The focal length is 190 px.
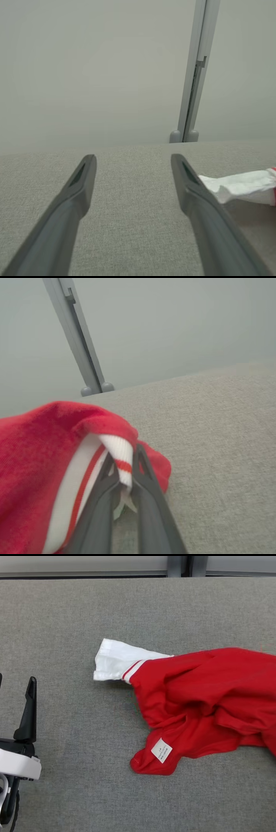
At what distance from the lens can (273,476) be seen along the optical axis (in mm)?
144

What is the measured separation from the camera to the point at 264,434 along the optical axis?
17.9cm

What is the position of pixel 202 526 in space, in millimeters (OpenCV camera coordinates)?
(41, 71, 121)

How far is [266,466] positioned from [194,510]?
6.8 centimetres

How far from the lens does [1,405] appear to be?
667mm

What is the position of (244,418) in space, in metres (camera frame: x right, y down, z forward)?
(0.104, 0.003, 0.201)

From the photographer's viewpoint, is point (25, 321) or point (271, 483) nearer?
point (271, 483)

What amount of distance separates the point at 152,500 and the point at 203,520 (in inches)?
3.23

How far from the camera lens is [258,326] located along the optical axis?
575mm

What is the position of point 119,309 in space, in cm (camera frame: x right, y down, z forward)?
(-5.1, -27.7, 52.7)

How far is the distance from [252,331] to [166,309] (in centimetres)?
25.4

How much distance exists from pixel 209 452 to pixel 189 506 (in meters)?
0.056

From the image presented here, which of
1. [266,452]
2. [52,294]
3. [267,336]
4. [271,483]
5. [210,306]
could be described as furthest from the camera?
[267,336]

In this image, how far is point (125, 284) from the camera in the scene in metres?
0.496

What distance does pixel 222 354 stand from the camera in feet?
2.032

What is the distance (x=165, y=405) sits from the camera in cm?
24.9

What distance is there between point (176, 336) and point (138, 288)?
0.522 ft

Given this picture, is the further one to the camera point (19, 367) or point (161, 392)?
point (19, 367)

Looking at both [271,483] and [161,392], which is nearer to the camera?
[271,483]

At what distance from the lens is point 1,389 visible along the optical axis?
632 mm

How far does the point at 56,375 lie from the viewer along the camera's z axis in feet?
2.039

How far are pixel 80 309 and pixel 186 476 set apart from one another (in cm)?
52.7

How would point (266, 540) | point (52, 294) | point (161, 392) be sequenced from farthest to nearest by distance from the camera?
point (52, 294) → point (161, 392) → point (266, 540)
